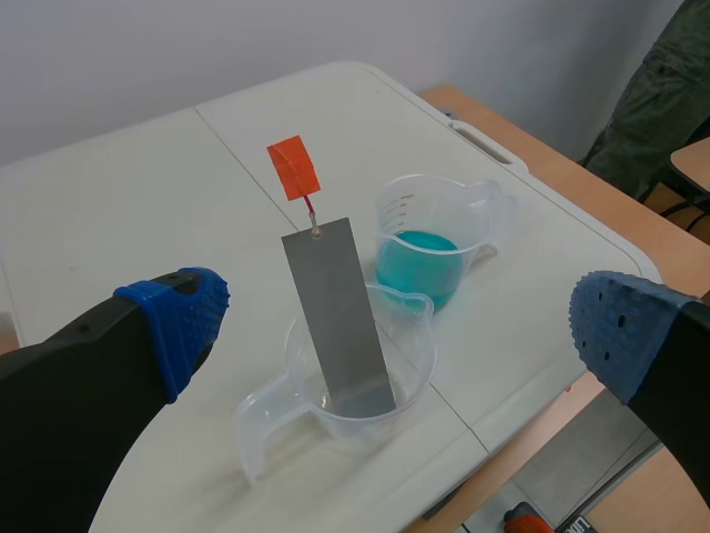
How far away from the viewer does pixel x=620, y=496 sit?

Around 52.4 centimeters.

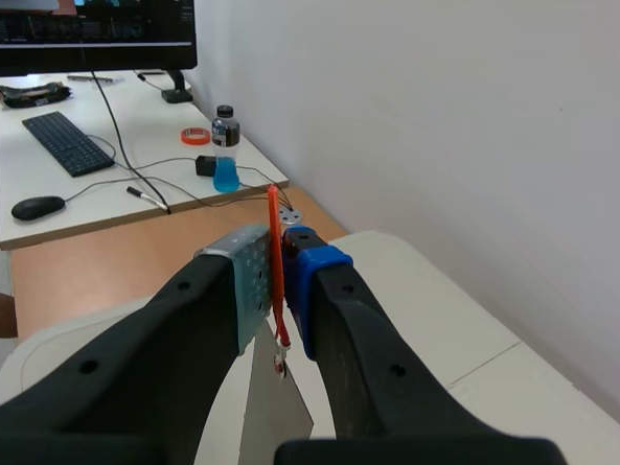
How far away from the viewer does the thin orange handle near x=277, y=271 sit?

Around 12.6 centimeters.

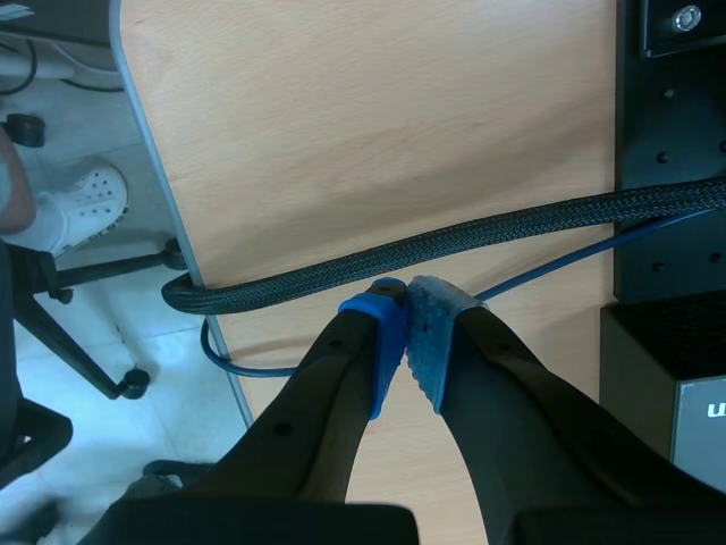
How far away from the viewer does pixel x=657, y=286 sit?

Around 24.8 centimeters.

